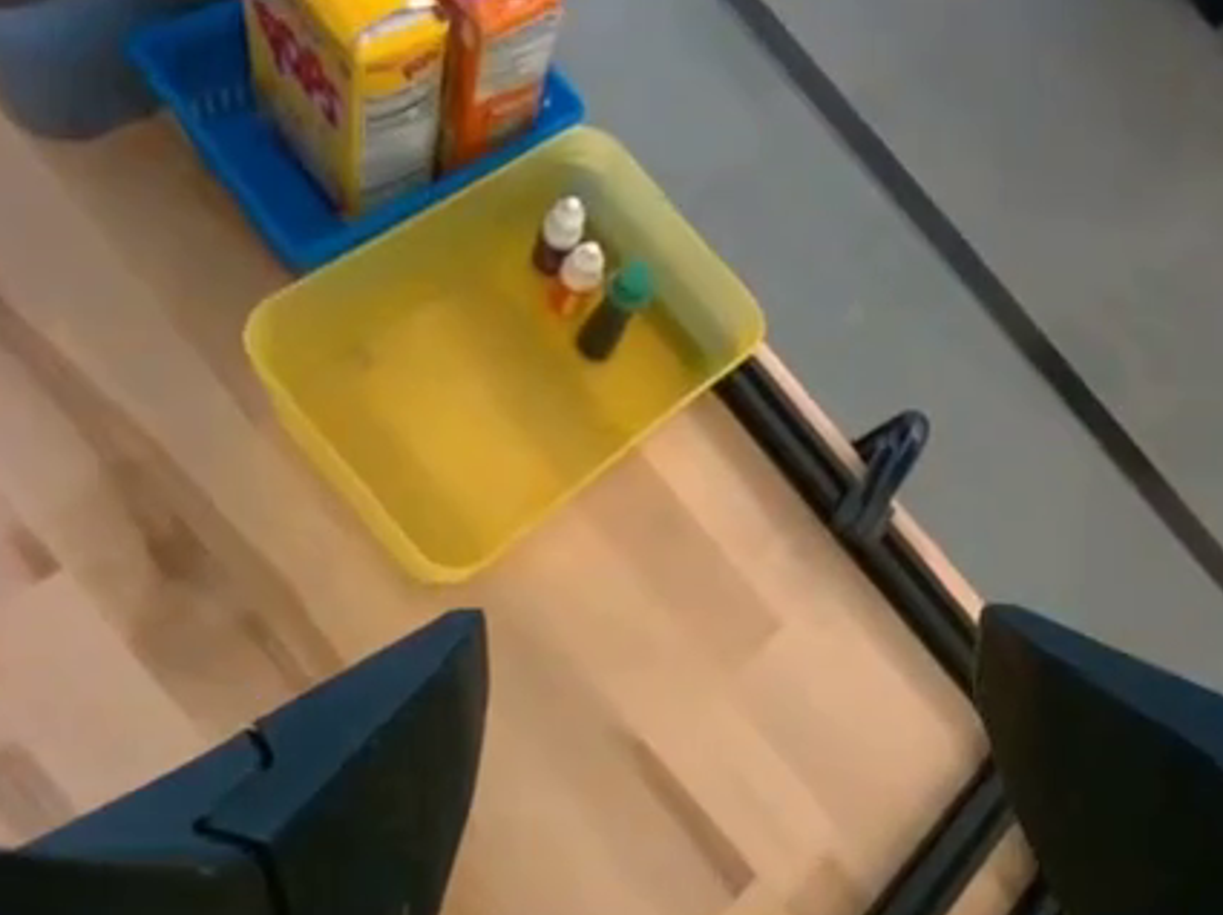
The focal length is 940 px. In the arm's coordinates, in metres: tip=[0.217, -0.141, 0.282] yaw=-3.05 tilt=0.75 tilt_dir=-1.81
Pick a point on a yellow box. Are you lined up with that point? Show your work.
Yellow box: at (349, 70)
Where the gripper would land if lowered straight down: (476, 787)
Error right in the picture ≈ -0.072 m
Error up in the picture ≈ 0.233 m
Picture right, in the arm's axes = (cos(yaw), sin(yaw)) = (cos(-3.05), sin(-3.05)) = (-0.996, -0.091)
Picture up, in the arm's axes = (-sin(yaw), cos(yaw)) = (0.091, -0.996)
Move = error right · picture right + error up · picture up = -0.072 · (-0.996, -0.091) + 0.233 · (0.091, -0.996) = (0.093, -0.226) m
Target = tip + move = (0.217, -0.141) + (0.093, -0.226) = (0.310, -0.367) m
Distance to move = √(0.093² + (-0.226)²) = 0.244 m
Lined up (within 0.02 m)? 0.244 ≥ 0.02, so no
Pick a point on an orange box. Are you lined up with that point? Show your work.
Orange box: at (496, 44)
Where the gripper would land if lowered straight down: (476, 787)
Error right in the picture ≈ -0.024 m, after correcting for the viewing angle (in raw pixels, the point is right of the landing spot)
Error up in the picture ≈ 0.257 m
Picture right, in the arm's axes = (cos(yaw), sin(yaw)) = (cos(-3.05), sin(-3.05)) = (-0.996, -0.091)
Picture up, in the arm's axes = (-sin(yaw), cos(yaw)) = (0.091, -0.996)
Move = error right · picture right + error up · picture up = -0.024 · (-0.996, -0.091) + 0.257 · (0.091, -0.996) = (0.047, -0.254) m
Target = tip + move = (0.217, -0.141) + (0.047, -0.254) = (0.264, -0.395) m
Distance to move = √(0.047² + (-0.254)²) = 0.258 m
Lined up (within 0.02 m)? 0.258 ≥ 0.02, so no
